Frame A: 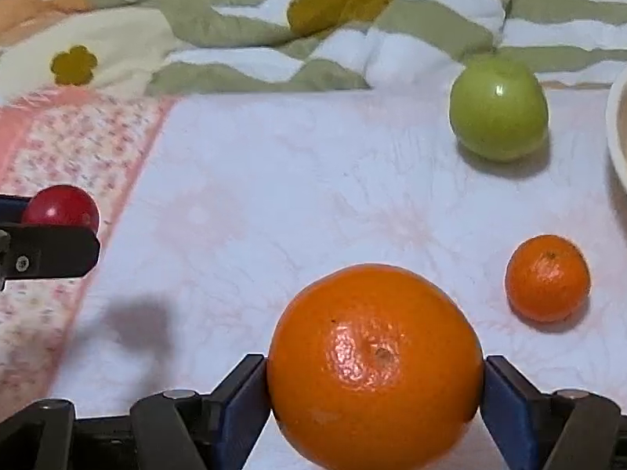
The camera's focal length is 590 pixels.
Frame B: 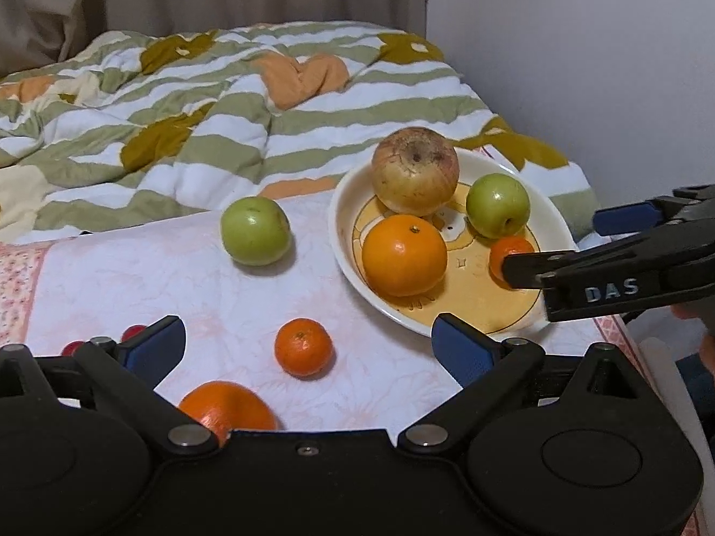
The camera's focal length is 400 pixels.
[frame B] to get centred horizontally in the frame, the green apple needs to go left.
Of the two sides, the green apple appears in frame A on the right.
